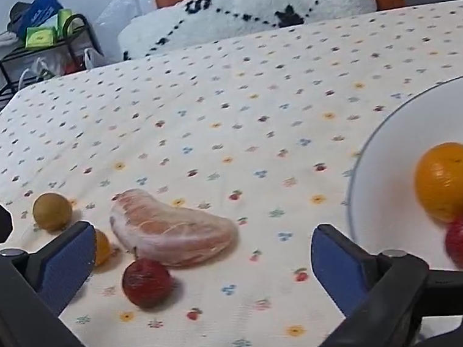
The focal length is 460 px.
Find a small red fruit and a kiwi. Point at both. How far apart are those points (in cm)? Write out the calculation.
Small red fruit: pixel (147, 281), depth ≈ 22.0 cm
Kiwi: pixel (52, 209), depth ≈ 29.7 cm
Offset across the image ≈ 7.8 cm
Depth offset = 29.7 − 22.0 = 7.7 cm
Total distance = √(offset across the image² + depth offset²) = √(7.8² + 7.7²) = 11.0 cm
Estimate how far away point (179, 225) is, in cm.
24.6
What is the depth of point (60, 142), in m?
0.419
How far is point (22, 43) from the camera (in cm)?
200.1
